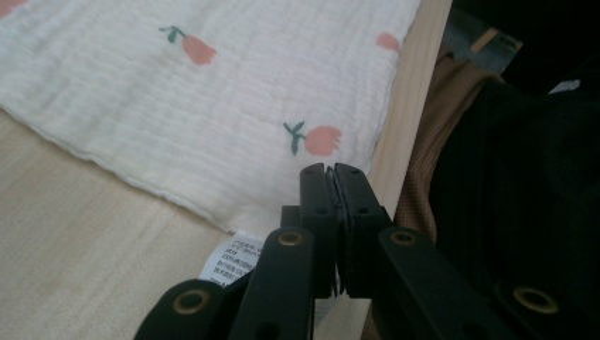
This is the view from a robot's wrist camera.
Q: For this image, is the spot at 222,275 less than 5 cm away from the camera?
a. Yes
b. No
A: b.
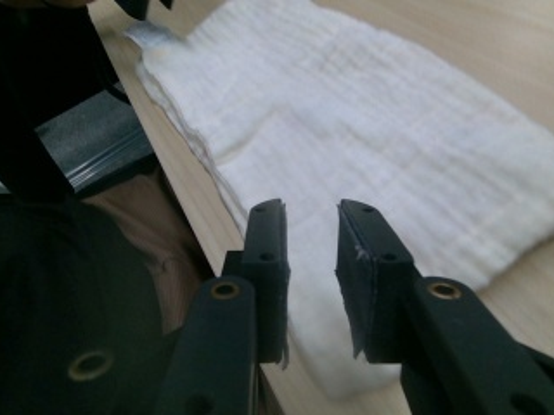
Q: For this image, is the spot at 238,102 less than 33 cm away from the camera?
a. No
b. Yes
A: b.
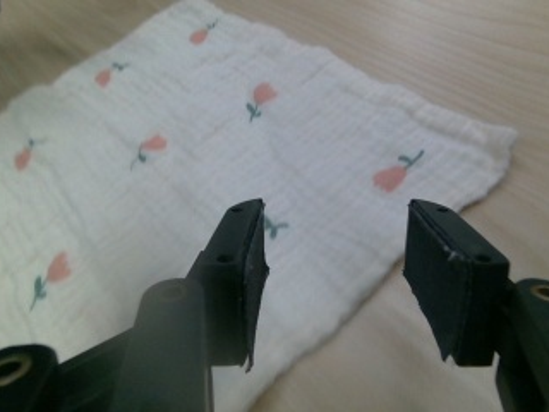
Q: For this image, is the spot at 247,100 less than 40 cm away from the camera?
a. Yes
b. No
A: a.
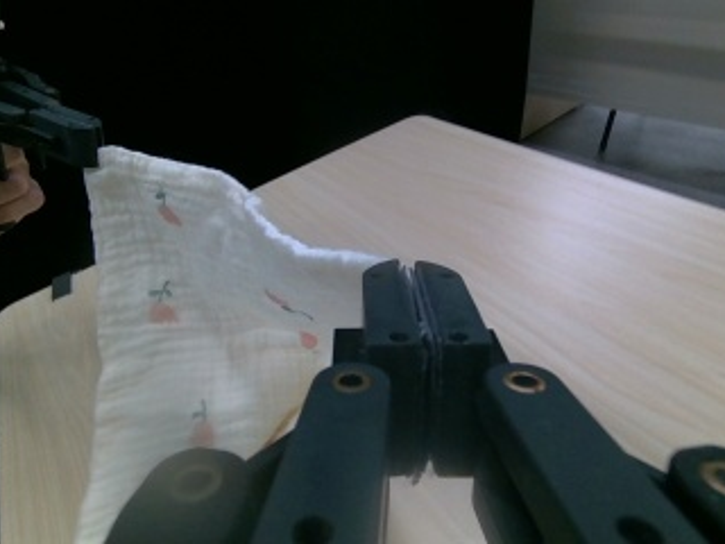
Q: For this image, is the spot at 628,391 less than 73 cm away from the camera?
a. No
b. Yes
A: b.
